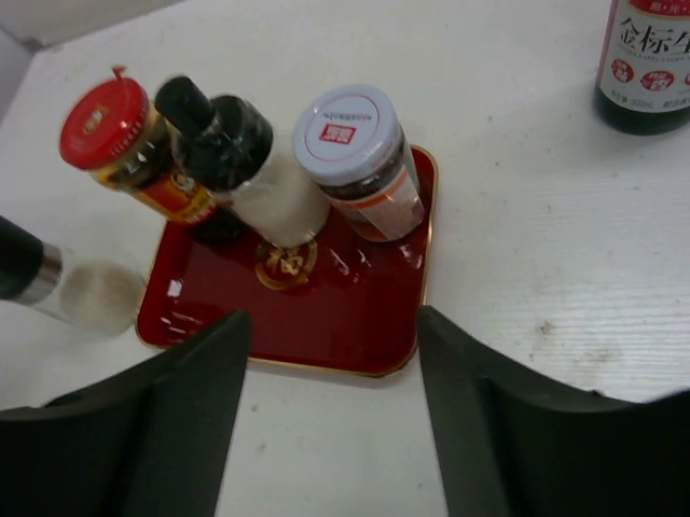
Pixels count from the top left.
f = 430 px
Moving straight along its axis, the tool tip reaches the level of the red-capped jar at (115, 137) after 5.2in.
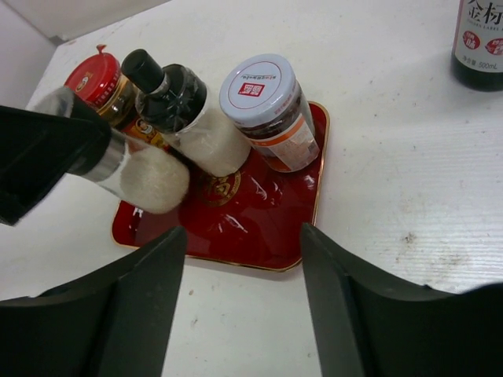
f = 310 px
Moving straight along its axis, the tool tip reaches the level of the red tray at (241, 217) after 3.8in.
